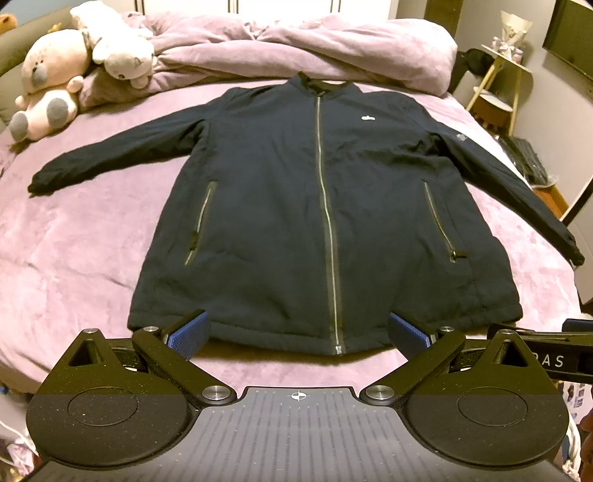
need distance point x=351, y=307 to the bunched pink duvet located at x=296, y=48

31.8 in

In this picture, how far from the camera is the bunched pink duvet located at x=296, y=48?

28.4 in

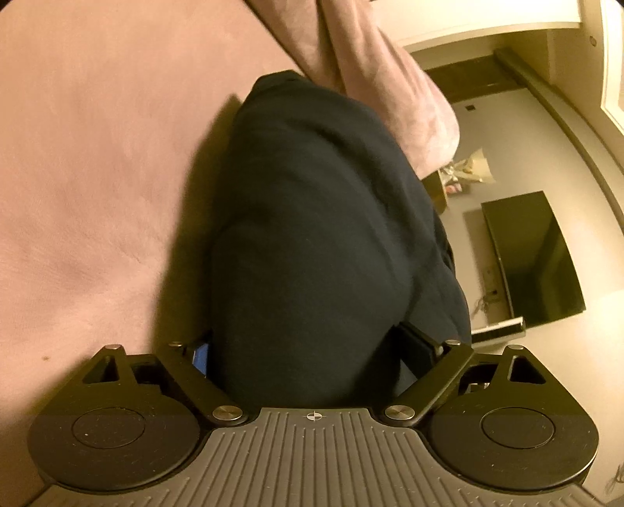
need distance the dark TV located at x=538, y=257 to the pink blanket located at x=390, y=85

66.5 in

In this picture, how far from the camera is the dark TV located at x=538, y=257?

58.0 in

